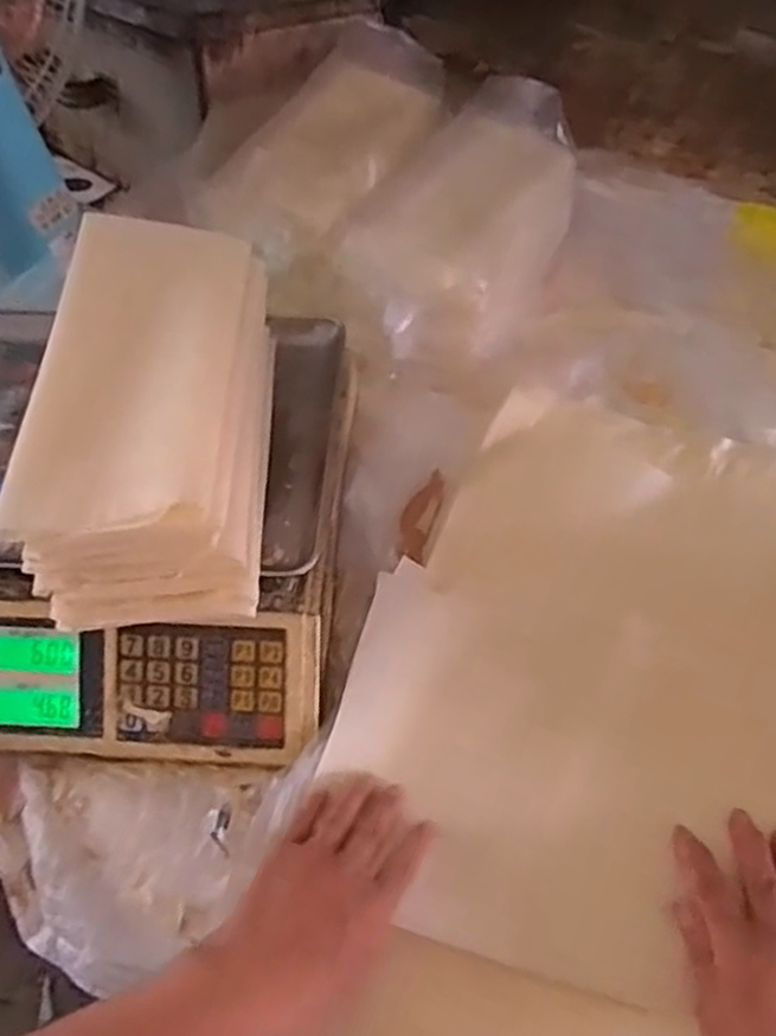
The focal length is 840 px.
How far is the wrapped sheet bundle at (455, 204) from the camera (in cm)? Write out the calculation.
Opposite edges: (379, 327), (570, 141)
Physical size ≈ 23.8 cm
Size in the image = √((570 − 379)² + (327 − 141)²) = 267 px
Depth = focal length × physical size ÷ size in the image = 840 × 23.8 ÷ 267 = 74.9 cm
